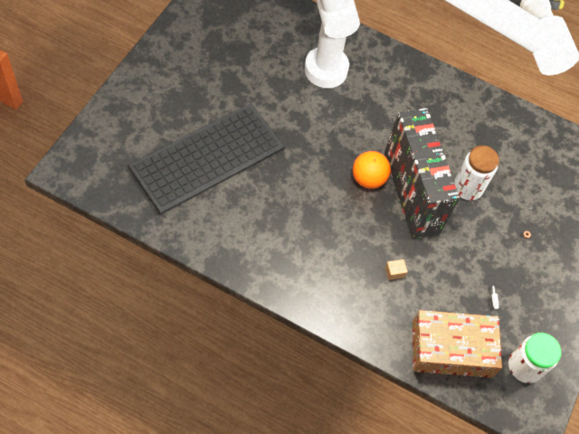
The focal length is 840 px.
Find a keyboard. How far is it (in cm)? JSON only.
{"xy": [205, 158], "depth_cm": 173.6}
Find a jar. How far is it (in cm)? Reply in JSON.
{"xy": [476, 172], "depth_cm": 167.0}
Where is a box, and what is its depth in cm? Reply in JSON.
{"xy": [456, 344], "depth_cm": 154.6}
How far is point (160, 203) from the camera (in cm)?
167.7
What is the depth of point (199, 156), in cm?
173.5
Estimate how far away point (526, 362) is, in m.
1.519
